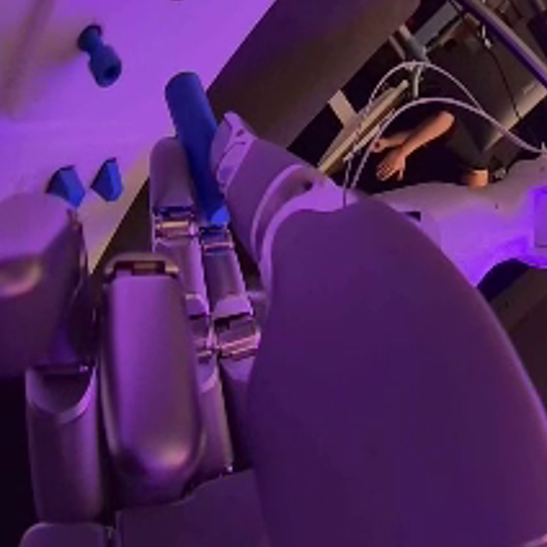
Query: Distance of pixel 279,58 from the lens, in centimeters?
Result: 31.8 cm.
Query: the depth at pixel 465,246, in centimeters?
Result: 31.6 cm.
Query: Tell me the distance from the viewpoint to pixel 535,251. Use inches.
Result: 13.6 in.
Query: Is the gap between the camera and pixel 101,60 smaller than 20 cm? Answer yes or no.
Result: Yes.
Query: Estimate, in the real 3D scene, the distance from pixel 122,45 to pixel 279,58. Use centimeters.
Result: 20.6 cm.
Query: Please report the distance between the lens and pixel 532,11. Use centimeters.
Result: 49.4 cm.
